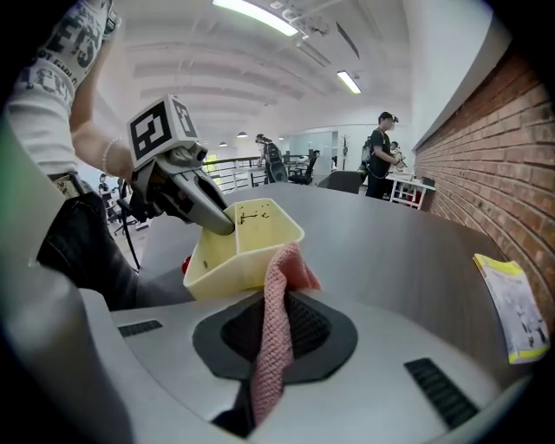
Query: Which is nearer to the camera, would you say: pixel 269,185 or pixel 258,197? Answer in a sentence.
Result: The nearer one is pixel 258,197.
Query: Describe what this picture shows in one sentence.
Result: A fisheye view from a gripper shows a pink cloth held against a pale yellow container on a dark table, with another gripper reaching into the container and an office-like room behind.
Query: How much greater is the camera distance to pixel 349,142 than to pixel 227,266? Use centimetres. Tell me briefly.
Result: Roughly 372.4 cm.
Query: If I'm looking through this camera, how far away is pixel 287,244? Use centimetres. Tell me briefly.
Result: 10.4 cm from the camera.
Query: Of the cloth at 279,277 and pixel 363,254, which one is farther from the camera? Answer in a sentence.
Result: Pixel 363,254 is the more distant one.
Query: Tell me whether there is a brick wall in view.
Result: Yes, on the right side.
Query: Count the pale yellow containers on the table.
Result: There is one pale yellow container.
